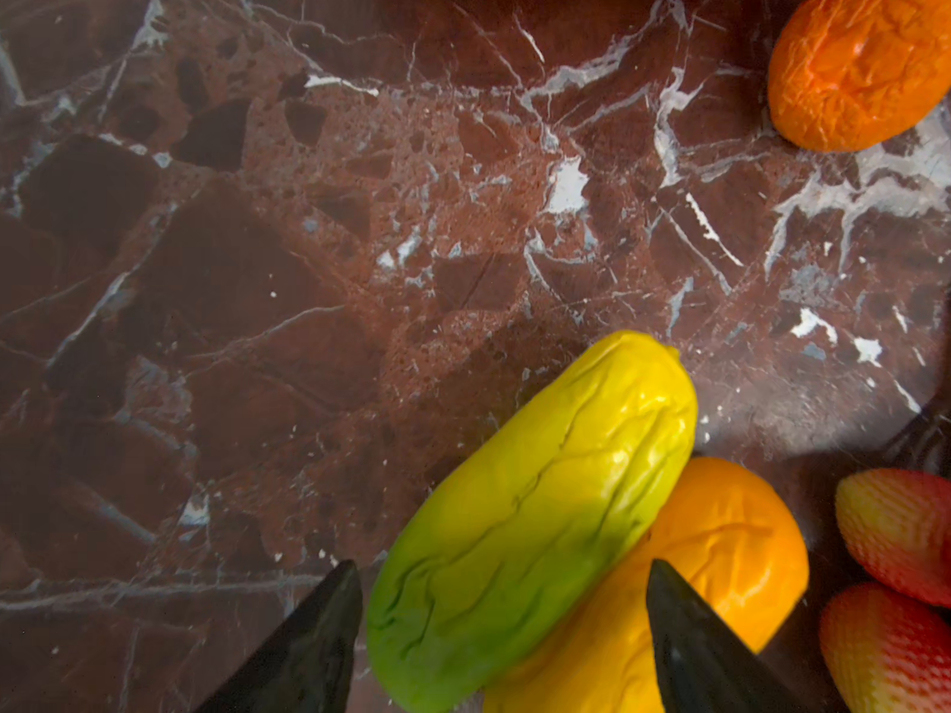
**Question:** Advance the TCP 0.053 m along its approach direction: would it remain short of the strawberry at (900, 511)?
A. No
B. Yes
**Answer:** A.

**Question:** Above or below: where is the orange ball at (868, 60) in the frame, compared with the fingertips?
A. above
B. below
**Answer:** A.

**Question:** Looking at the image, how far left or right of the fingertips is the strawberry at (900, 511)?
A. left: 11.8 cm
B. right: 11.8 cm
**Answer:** B.

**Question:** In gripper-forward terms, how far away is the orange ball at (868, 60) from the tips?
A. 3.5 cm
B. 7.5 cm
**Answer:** B.

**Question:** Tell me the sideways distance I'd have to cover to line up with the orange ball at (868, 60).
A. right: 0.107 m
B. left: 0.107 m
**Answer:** A.

